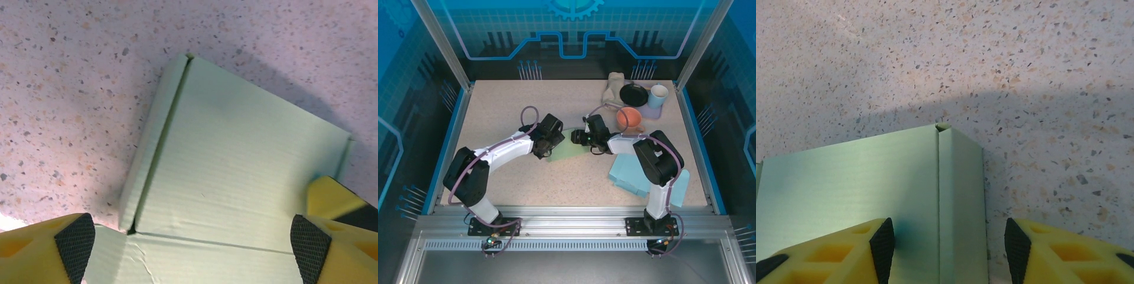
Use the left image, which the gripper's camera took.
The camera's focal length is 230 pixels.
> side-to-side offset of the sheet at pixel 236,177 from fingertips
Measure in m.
right 0.028 m
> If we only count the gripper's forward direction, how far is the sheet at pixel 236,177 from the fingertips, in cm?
5.2 cm
